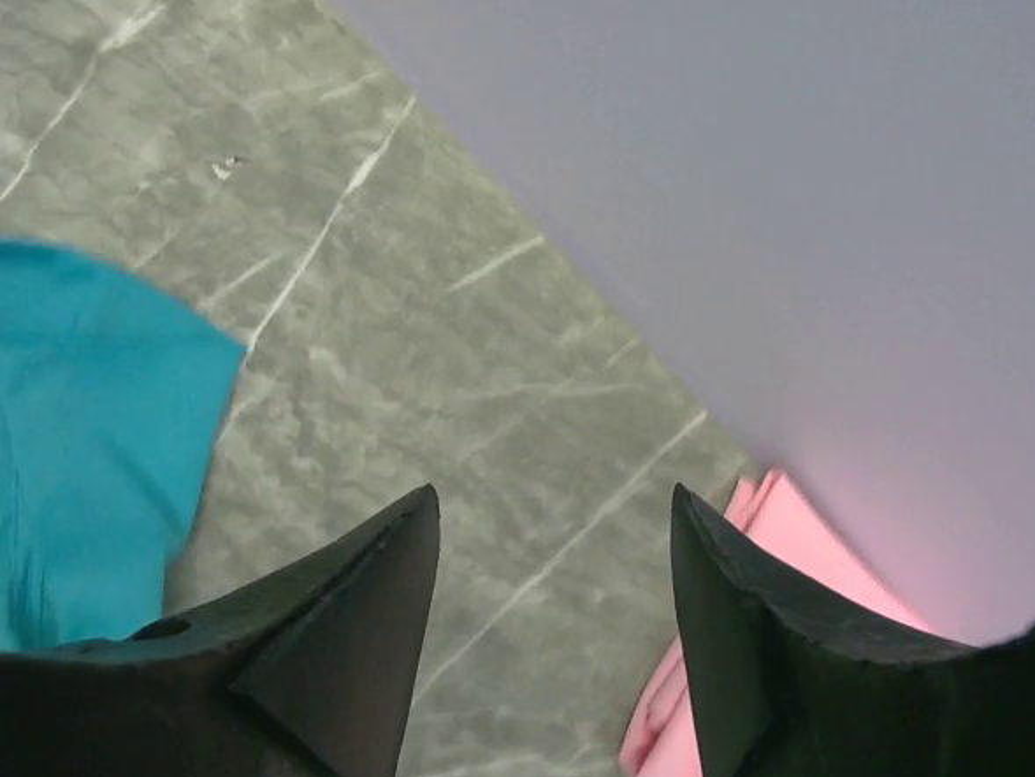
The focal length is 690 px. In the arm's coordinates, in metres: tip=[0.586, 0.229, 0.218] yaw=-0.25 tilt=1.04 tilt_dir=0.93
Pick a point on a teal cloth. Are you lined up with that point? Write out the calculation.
Teal cloth: at (115, 377)
Spot straight below the gripper: (338, 478)
Offset right in the image ≈ -0.086 m
Offset up in the image ≈ 0.041 m
Image right, in the arm's axes = (cos(yaw), sin(yaw)) = (cos(-0.25), sin(-0.25)) = (0.969, -0.247)
Image up, in the arm's axes = (-sin(yaw), cos(yaw)) = (0.247, 0.969)
Move = offset right · image right + offset up · image up = -0.086 · (0.969, -0.247) + 0.041 · (0.247, 0.969) = (-0.073, 0.061) m
New position = tip + move = (0.586, 0.229) + (-0.073, 0.061) = (0.513, 0.290) m
Length of the move = √((-0.073)² + 0.061²) = 0.095 m
Lined up (within 0.02 m)? 0.095 ≥ 0.02, so no
